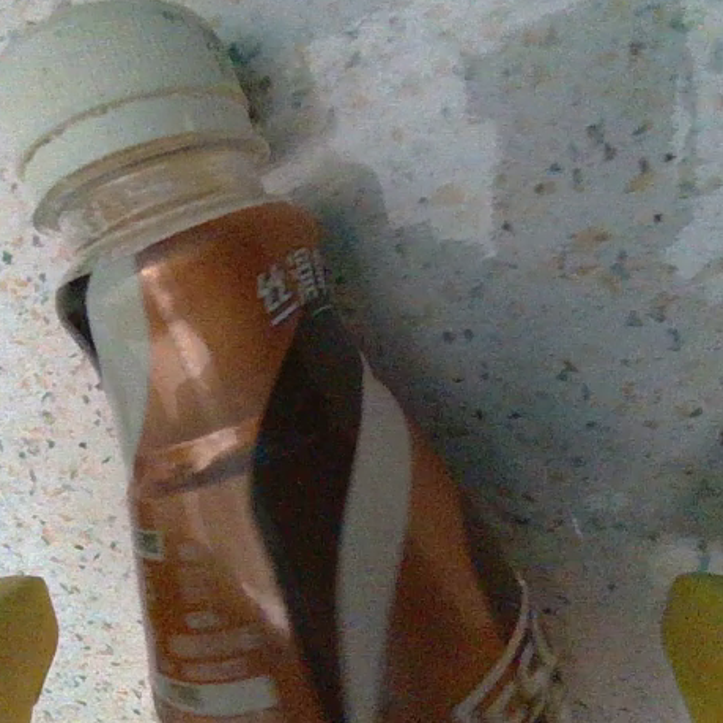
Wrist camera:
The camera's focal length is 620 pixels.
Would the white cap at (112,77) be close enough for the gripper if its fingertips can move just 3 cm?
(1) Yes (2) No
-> (2) No
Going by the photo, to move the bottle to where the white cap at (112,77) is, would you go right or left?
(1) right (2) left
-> (2) left
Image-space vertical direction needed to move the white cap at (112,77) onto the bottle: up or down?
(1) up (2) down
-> (2) down
